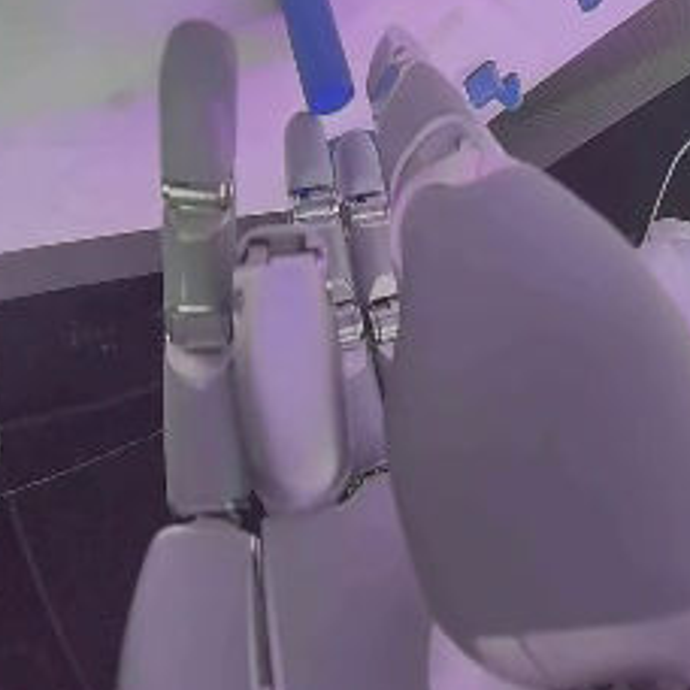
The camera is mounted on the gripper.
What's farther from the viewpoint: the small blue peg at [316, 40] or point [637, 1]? point [637, 1]
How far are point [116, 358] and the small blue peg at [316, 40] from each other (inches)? 31 in
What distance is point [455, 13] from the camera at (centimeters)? 17 cm
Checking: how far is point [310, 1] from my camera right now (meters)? 0.11 m
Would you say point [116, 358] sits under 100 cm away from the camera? yes
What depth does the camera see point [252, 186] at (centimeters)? 27 cm
